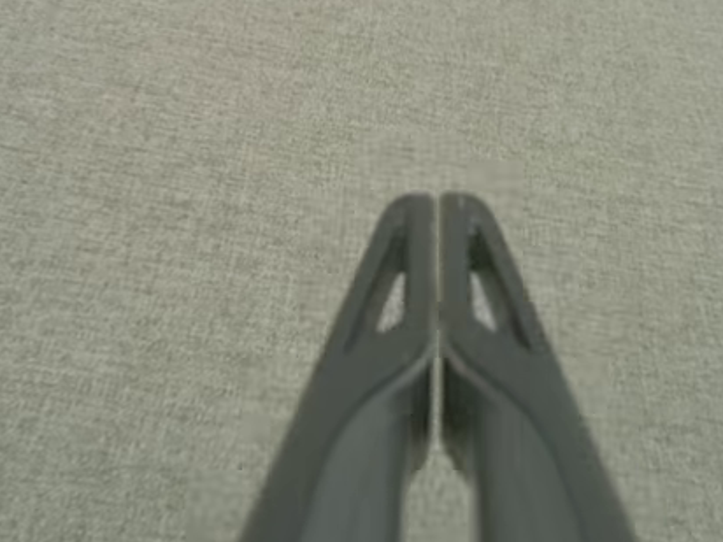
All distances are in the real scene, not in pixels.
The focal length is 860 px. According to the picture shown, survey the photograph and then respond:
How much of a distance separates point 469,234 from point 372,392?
26 mm

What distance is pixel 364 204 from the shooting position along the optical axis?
0.210m

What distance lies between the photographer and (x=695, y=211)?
0.748ft

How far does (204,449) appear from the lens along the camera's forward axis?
169 mm

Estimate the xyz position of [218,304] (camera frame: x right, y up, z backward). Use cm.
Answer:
(-3.0, -0.7, -18.7)

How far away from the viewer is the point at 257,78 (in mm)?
234

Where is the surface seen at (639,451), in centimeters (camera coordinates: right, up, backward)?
(5.9, -3.8, -18.1)

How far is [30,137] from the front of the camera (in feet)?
0.681

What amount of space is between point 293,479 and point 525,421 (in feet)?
0.065

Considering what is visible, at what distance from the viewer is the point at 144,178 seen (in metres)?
0.205

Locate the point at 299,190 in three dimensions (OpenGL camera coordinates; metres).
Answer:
(-0.015, 0.020, -0.210)

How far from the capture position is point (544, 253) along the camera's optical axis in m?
0.210

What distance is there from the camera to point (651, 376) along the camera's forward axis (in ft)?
0.633

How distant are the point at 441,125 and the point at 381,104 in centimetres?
1.8

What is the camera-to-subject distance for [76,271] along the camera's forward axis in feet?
0.616

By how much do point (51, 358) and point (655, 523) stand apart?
12.4cm

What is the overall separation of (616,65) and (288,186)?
0.123 metres
